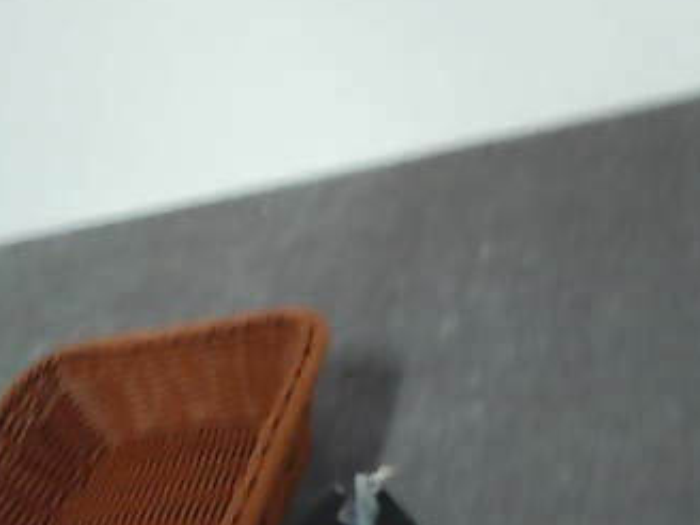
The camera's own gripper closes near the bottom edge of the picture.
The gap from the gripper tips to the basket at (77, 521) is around 41.5 centimetres.
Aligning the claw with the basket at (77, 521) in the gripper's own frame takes 15.3 centimetres to the left and 21.1 centimetres down.
